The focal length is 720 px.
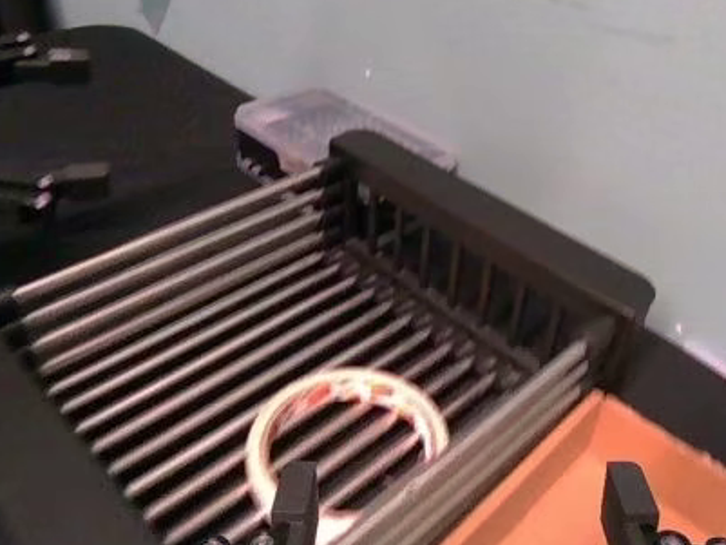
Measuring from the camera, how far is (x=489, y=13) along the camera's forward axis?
0.437m

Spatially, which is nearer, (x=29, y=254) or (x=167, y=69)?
(x=29, y=254)

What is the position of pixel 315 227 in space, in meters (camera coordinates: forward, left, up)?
(0.456, 0.029, 0.029)

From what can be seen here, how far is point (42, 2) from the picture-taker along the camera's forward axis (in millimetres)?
1072

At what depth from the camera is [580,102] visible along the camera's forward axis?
409 millimetres

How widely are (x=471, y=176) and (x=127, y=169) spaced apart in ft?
0.897

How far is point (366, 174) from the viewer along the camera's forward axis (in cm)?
42.3

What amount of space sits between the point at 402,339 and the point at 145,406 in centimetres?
14.2

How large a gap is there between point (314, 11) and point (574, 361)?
393 mm

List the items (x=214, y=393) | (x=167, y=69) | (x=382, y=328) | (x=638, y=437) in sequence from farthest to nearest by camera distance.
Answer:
(x=167, y=69) → (x=382, y=328) → (x=214, y=393) → (x=638, y=437)

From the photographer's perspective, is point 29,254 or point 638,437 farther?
point 29,254

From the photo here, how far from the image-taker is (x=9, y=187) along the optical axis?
334 millimetres

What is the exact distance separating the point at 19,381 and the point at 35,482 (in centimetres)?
5.1

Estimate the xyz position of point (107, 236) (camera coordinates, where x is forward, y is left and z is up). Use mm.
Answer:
(508, 174, 25)

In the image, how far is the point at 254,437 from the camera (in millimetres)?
333

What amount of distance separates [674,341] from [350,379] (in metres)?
0.205

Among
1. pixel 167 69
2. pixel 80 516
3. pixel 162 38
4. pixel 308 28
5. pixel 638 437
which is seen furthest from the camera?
pixel 162 38

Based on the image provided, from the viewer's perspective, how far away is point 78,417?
1.209 feet

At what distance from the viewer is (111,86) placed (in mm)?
712

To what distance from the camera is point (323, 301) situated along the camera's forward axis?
0.434 metres

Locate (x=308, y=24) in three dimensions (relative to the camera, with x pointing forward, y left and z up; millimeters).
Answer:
(589, 43, 203)

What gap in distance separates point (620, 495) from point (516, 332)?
0.218 m

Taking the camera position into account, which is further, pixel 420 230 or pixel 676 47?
pixel 420 230
